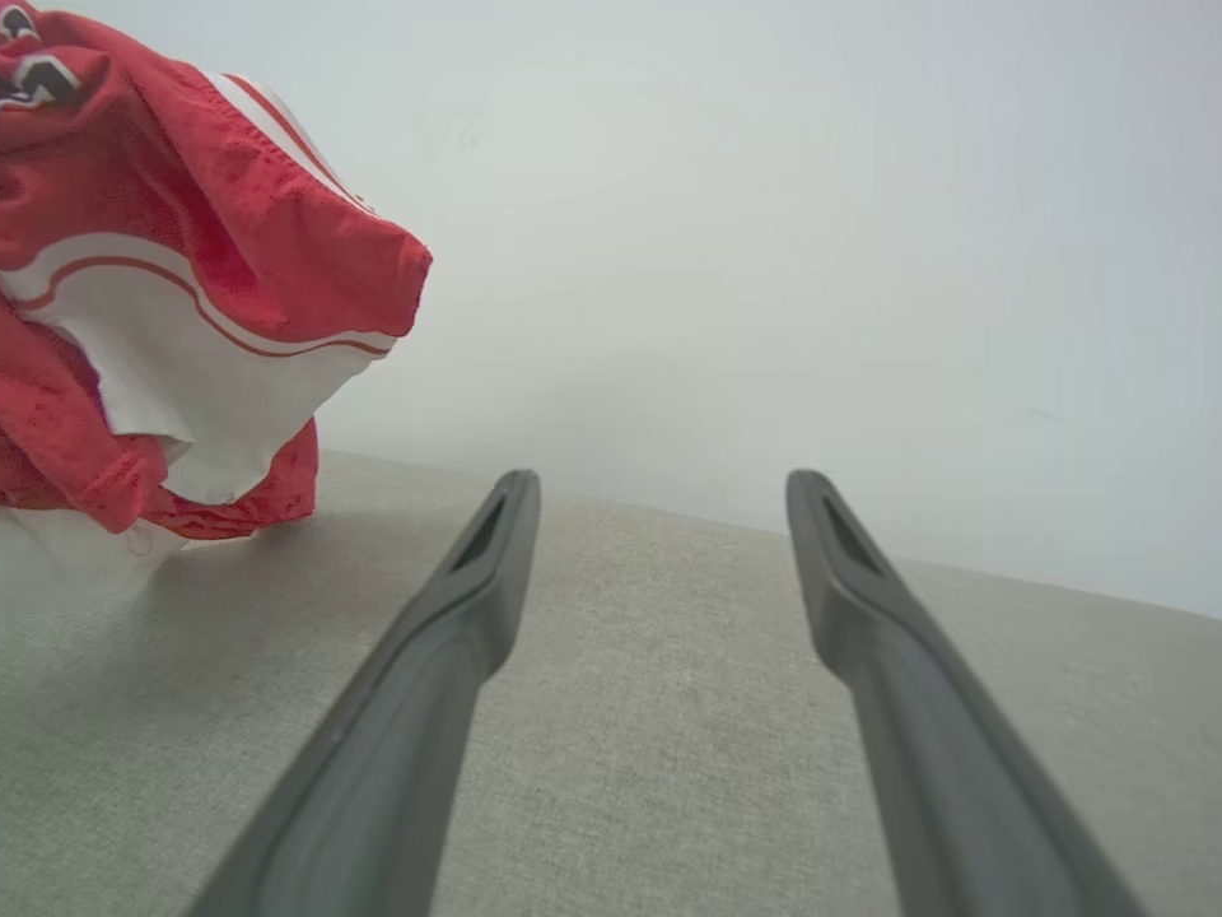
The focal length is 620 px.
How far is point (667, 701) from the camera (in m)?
0.281
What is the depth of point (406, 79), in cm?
58.0
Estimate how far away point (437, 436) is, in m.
0.715
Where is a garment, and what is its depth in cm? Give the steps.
Location: (150, 284)
Edge pixels: (83, 512), (154, 53)
Span in the image = √((154 − 83)² + (512 − 53)²) = 464 px
Actual span ≈ 14.0 cm
Depth = focal length × actual span / span in the image = 620 × 14.0 / 464 = 18.7 cm
